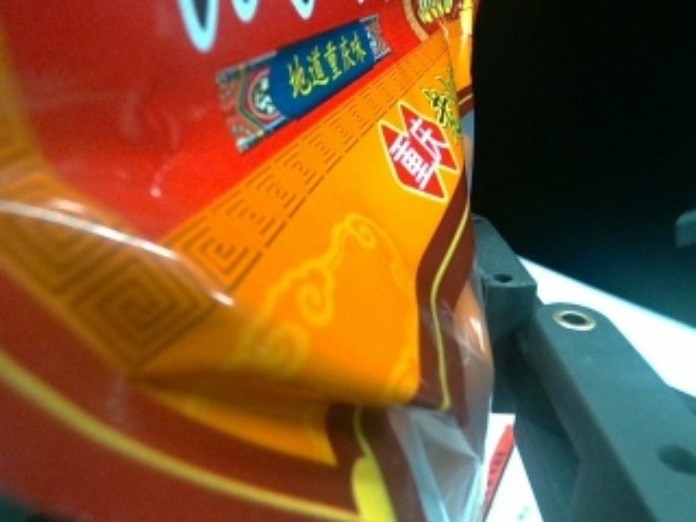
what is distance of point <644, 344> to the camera It's about 49.2 centimeters away.
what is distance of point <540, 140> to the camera It's about 69.3 centimeters away.
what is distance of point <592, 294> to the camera It's about 56.1 centimeters away.
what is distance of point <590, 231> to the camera It's about 68.3 centimeters away.
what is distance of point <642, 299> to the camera It's about 65.0 centimeters away.
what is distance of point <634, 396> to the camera It's about 5.9 centimeters away.
